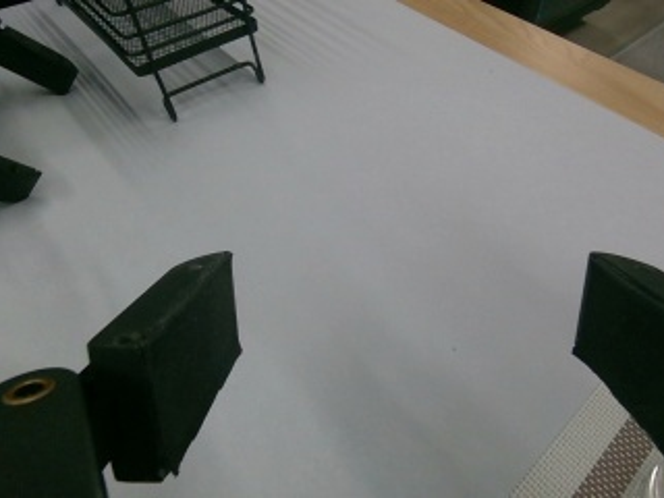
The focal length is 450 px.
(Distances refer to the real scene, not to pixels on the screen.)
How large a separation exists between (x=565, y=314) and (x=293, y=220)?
0.439ft

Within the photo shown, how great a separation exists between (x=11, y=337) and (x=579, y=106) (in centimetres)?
32.5

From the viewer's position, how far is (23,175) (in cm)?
23.5

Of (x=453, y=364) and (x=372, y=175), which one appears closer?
(x=453, y=364)

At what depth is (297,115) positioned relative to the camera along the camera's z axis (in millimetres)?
280

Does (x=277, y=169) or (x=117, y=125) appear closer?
(x=277, y=169)

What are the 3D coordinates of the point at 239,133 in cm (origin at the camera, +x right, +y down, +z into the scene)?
(-5.4, -6.8, 27.2)

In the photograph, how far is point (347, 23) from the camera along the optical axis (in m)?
0.345

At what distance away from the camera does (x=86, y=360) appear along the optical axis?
0.191m

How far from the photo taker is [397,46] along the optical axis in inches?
12.72

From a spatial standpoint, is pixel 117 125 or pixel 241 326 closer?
pixel 241 326

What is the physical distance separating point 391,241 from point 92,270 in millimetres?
140

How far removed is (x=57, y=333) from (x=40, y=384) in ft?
0.506

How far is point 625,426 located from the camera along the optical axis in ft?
0.520

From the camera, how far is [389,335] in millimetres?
188

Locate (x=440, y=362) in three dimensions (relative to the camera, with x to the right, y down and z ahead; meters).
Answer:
(0.044, 0.046, 0.179)

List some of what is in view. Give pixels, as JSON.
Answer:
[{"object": "black wire rack", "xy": [164, 32]}]

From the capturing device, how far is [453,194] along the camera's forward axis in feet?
0.764
